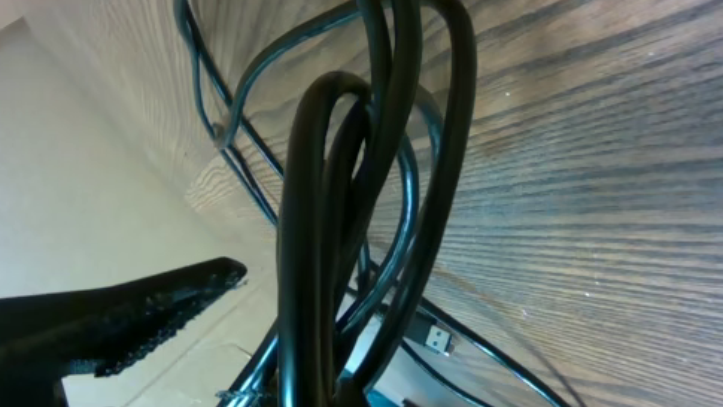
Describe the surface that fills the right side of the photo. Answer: A brown wood-grain surface
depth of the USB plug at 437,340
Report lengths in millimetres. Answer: Looks like 286 millimetres.
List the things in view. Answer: A bundle of black cable, a USB plug, a black gripper finger and a wood-grain surface are in view.
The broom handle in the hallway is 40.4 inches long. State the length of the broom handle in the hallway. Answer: 40.4 inches
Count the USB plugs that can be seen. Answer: There is one USB plug in view.
